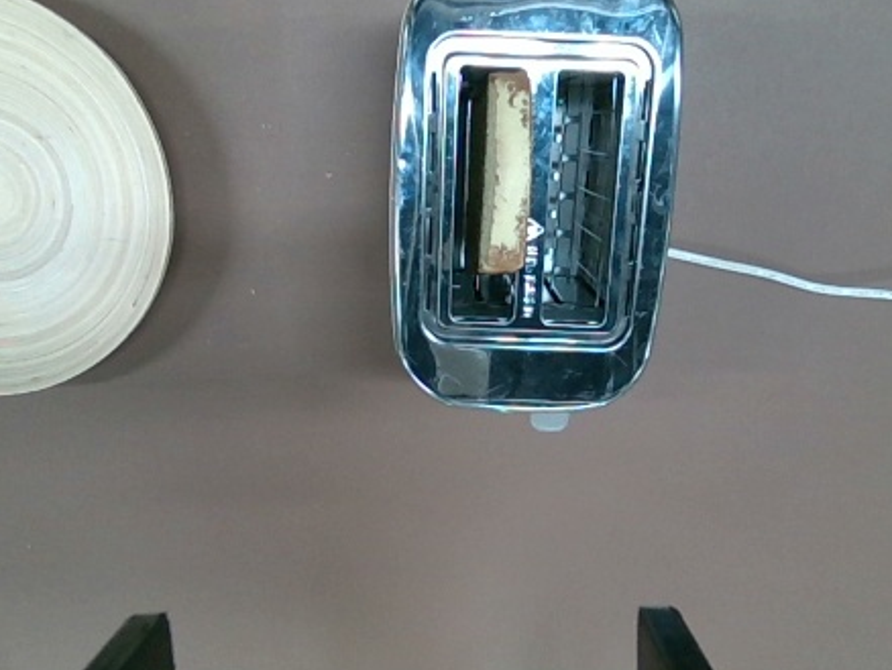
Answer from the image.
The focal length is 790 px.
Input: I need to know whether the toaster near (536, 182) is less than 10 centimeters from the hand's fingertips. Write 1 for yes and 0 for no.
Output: 0
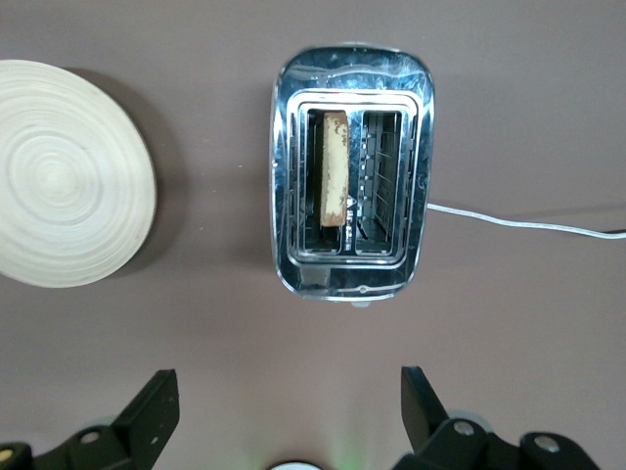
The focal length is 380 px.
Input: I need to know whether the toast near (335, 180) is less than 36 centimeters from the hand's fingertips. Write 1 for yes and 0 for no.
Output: 1
